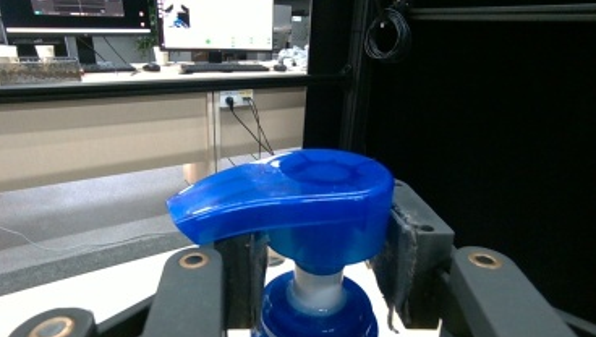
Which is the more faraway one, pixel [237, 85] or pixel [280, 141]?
pixel [280, 141]
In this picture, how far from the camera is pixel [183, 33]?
5.8 feet
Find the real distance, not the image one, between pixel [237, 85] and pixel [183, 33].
2.6 feet
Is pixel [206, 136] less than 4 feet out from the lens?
no
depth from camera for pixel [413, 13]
4.0 feet
